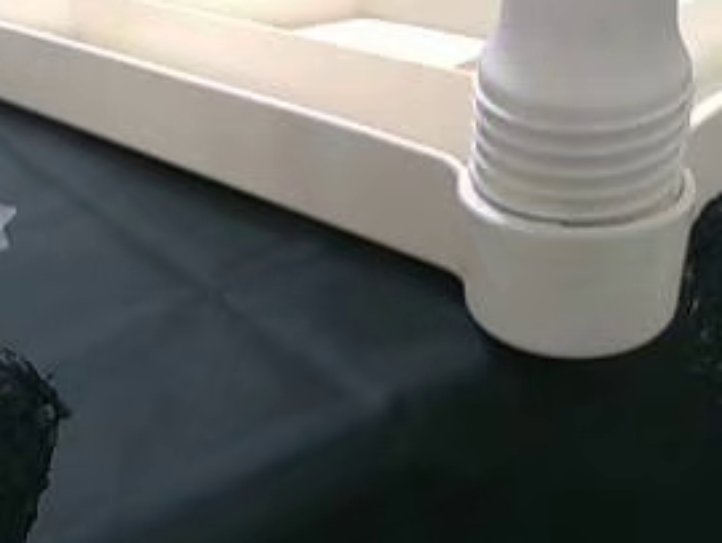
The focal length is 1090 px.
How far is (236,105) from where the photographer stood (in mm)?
339

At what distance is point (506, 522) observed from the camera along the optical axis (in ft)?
0.88

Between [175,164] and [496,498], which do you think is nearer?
[496,498]

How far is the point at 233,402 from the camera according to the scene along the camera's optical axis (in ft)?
0.87

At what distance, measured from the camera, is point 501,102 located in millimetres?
247

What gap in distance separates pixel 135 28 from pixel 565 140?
247mm

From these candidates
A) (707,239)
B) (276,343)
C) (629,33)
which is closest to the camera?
(707,239)

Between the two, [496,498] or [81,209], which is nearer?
[496,498]

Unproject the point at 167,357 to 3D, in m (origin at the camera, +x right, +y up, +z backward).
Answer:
(-0.052, -0.022, -0.283)

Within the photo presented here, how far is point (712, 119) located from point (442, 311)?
0.274 ft

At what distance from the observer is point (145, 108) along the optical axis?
1.236ft

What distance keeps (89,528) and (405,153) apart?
0.13m

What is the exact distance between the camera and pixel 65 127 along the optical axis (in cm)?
42.8

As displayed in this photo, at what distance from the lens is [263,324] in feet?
0.96

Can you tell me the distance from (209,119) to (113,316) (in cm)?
8.3

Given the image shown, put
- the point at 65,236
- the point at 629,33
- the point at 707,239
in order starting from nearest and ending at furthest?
the point at 707,239, the point at 629,33, the point at 65,236

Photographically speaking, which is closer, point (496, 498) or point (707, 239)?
point (707, 239)

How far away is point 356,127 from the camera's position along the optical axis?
0.999 ft

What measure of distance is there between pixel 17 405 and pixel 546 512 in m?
0.20

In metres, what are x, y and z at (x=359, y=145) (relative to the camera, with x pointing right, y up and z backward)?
(-0.001, 0.036, -0.306)

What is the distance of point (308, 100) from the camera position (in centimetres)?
37.4

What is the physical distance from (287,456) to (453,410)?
42 millimetres

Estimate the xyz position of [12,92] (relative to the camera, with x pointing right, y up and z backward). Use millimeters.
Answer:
(-145, 75, -439)
